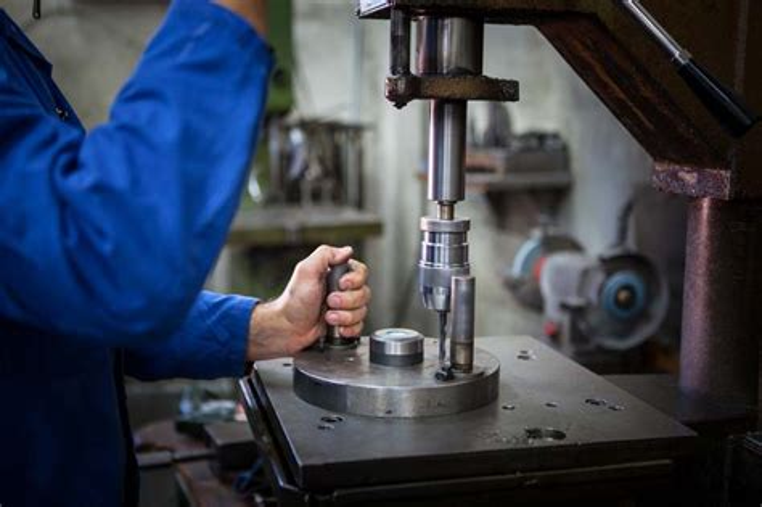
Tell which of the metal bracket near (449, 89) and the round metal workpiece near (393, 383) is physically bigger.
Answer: the round metal workpiece
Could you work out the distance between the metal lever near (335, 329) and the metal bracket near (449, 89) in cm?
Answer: 32 cm
